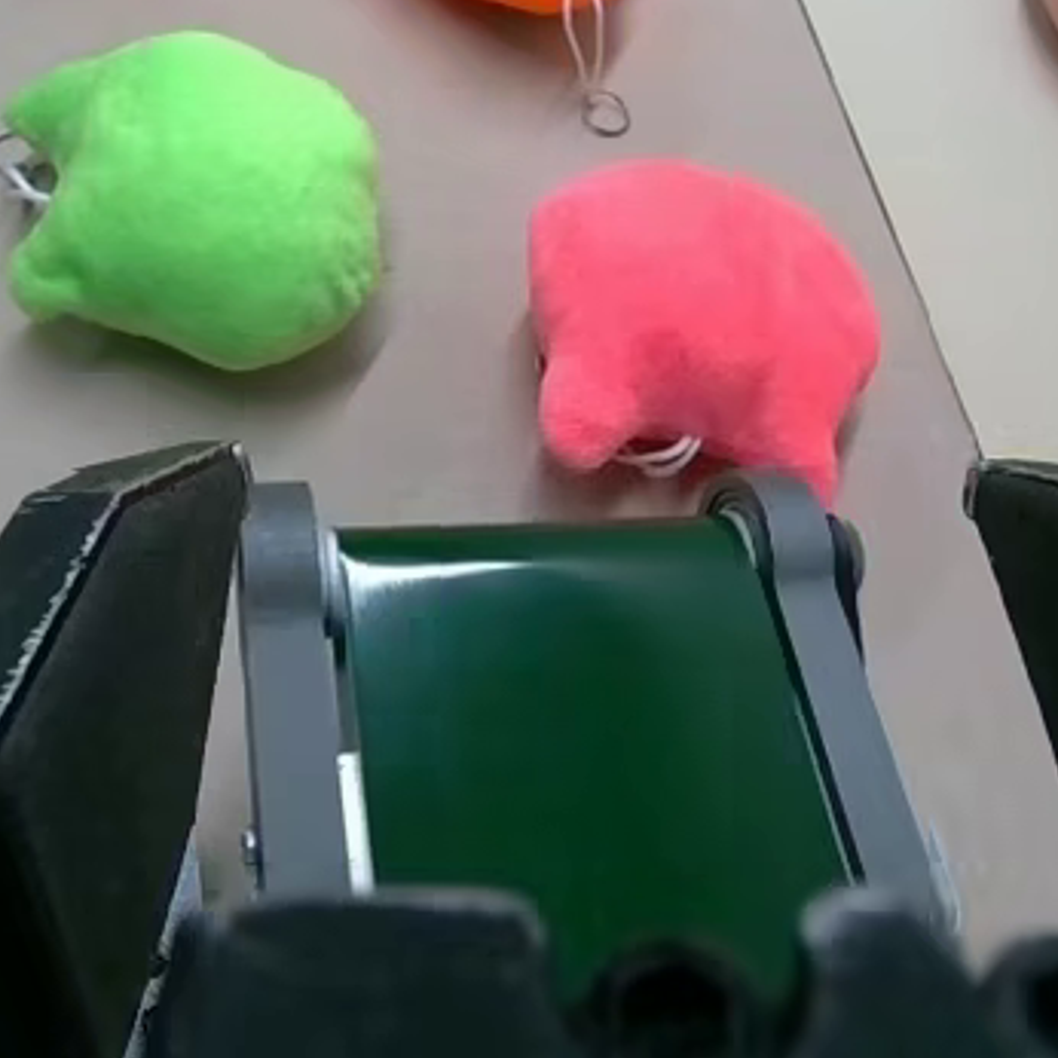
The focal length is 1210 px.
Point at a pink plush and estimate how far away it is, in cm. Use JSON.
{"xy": [698, 307], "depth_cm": 28.2}
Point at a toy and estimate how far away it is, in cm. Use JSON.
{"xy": [209, 215], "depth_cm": 27.0}
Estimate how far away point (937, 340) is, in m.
0.356
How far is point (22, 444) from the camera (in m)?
0.271
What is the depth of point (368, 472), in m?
0.287
